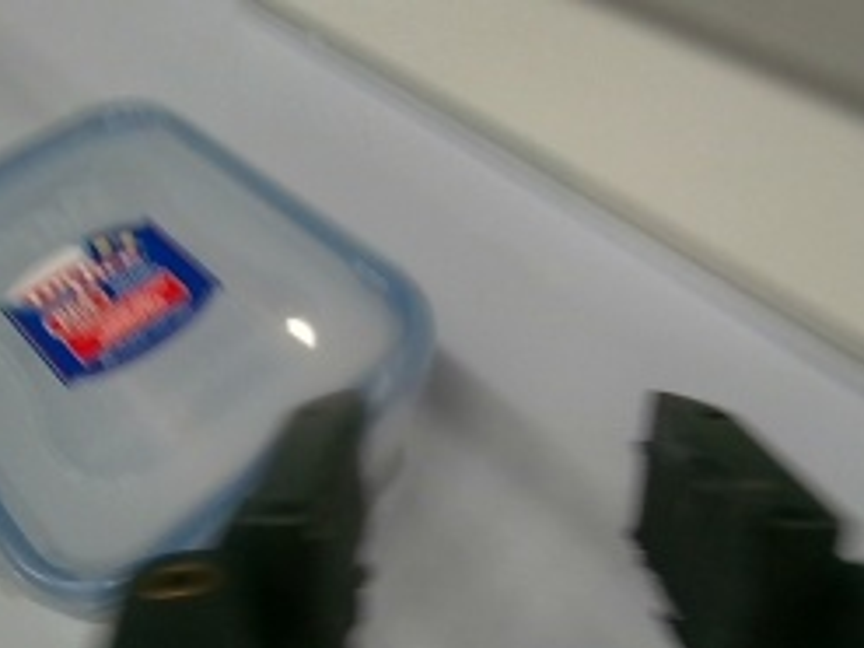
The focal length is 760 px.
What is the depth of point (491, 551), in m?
0.176
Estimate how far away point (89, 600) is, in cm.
12.1
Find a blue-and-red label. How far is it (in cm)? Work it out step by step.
Pixel: (106, 299)
Endpoints: (35, 346), (181, 249)
Size in pixels = sqrt((181 - 35)^2 + (346 - 249)^2) = 175 px
True size ≈ 3.5 cm
Depth = focal length * true size / size in pixels = 760 * 3.5 / 175 = 15.2 cm
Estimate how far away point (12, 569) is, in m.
0.124
